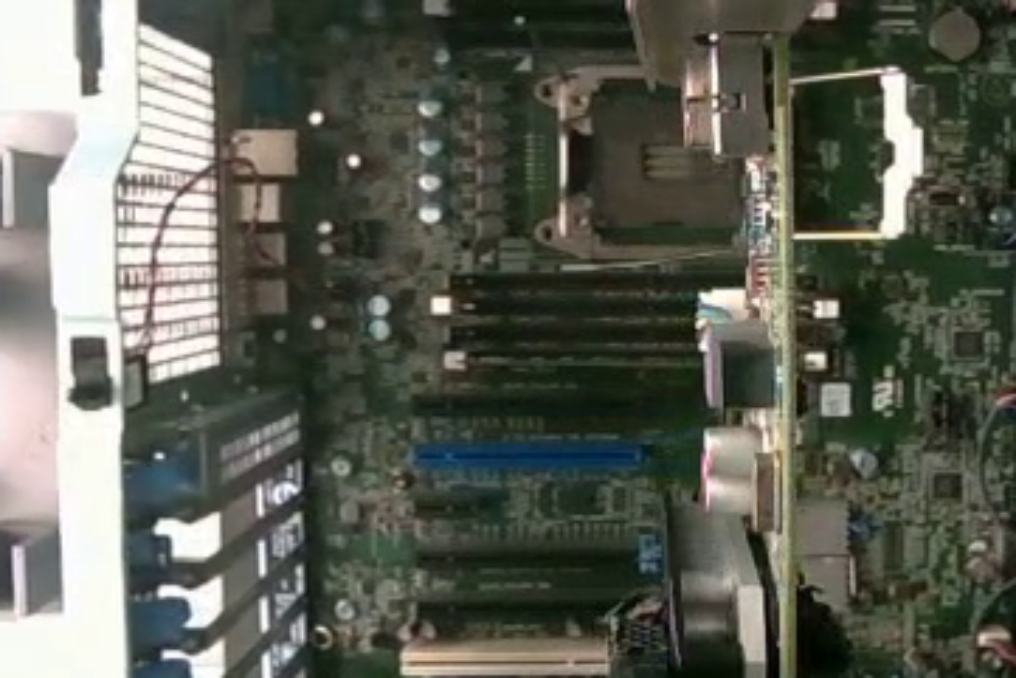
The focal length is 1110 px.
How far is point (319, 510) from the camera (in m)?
0.442
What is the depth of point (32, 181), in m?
0.415
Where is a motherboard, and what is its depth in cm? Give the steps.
Pixel: (505, 268)
Edge pixels: (259, 328), (1007, 299)
Size in the image = √((1007 − 259)² + (328 − 299)²) = 749 px
Actual size ≈ 29.4 cm
Distance from the camera = focal length × actual size / size in the image = 1110 × 29.4 / 749 = 43.6 cm
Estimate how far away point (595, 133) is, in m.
0.433
